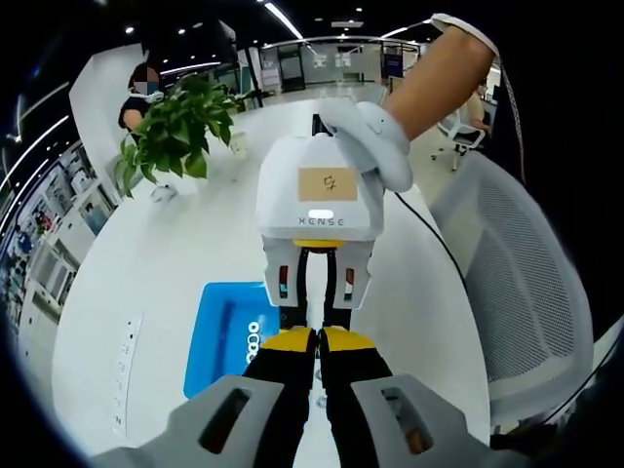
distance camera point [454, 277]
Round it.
about 0.27 metres

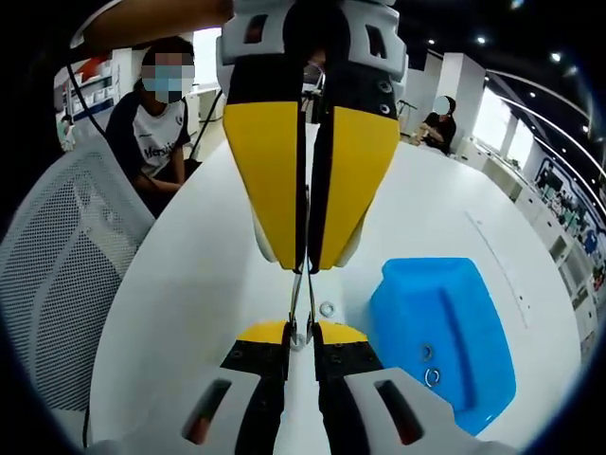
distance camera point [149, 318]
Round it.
about 0.13 metres

